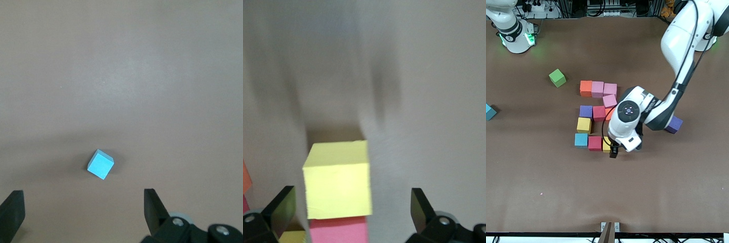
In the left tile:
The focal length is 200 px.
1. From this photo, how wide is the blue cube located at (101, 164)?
6.4 centimetres
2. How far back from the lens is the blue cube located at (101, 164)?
60.7 centimetres
